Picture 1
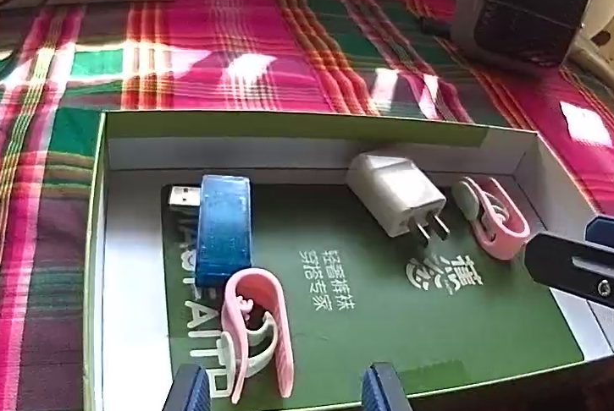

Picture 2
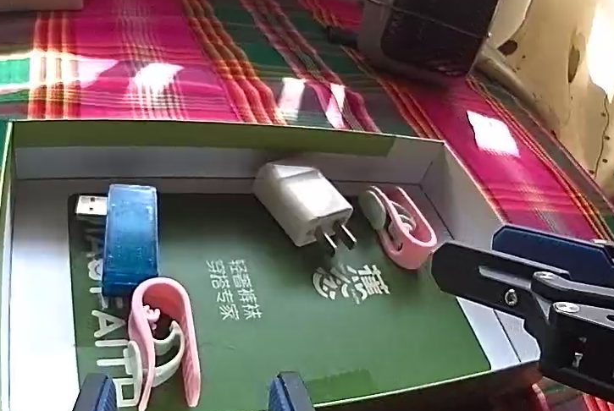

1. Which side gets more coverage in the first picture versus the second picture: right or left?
left
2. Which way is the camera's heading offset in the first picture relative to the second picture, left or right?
left
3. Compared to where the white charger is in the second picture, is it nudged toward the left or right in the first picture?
right
